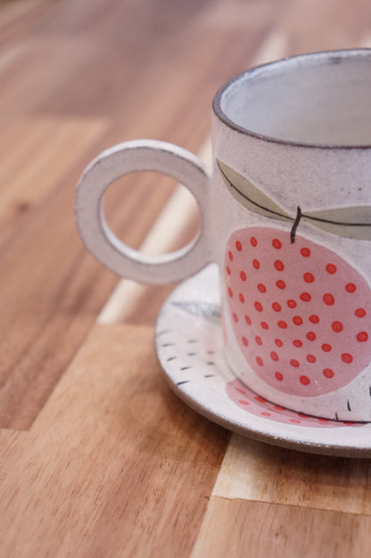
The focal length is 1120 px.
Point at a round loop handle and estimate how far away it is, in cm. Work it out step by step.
Location: (107, 238)
Edges: (127, 142), (159, 283)
Apparent size = √((159 - 127)² + (283 - 142)²) = 145 px
Real size ≈ 4.2 cm
Depth = focal length × real size / apparent size = 1120 × 4.2 / 145 = 32.4 cm
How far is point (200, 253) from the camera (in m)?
0.332
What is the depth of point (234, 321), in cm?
31.6
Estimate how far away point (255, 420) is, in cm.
29.7
